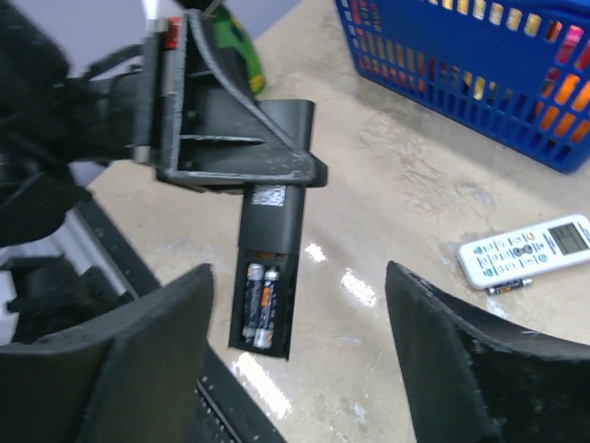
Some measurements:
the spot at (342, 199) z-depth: 465 mm.
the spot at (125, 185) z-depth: 570 mm.
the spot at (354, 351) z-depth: 382 mm.
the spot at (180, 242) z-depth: 497 mm.
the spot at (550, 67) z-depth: 316 mm.
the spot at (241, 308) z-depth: 212 mm.
